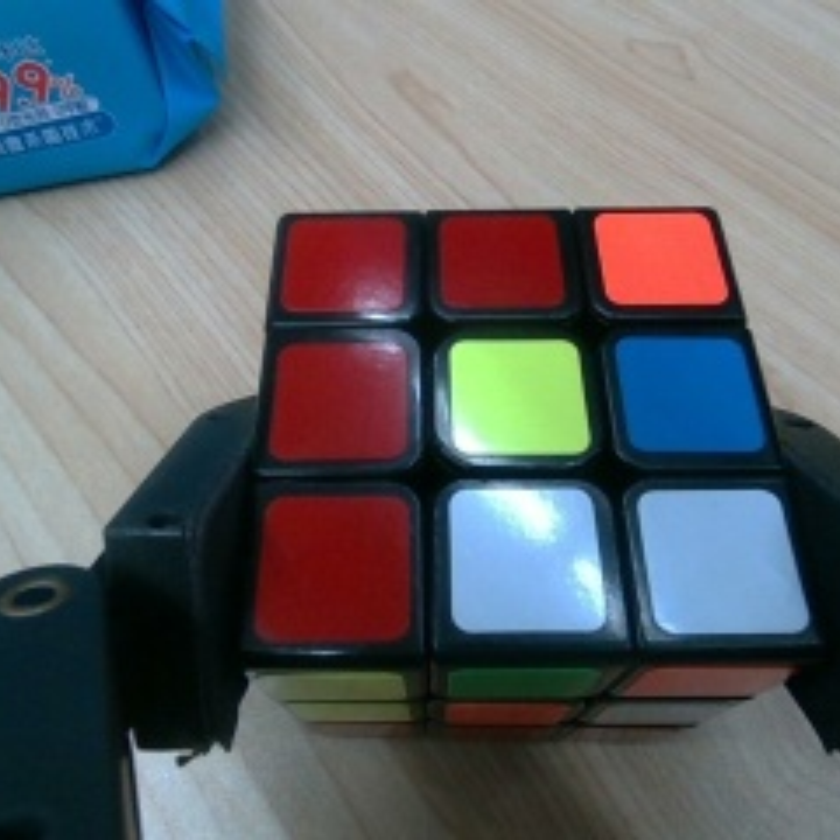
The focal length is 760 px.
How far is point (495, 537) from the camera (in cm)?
6.6
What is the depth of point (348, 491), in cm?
6.9
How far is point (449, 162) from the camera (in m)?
0.179
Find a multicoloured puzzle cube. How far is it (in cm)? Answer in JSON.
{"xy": [530, 547], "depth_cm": 6.5}
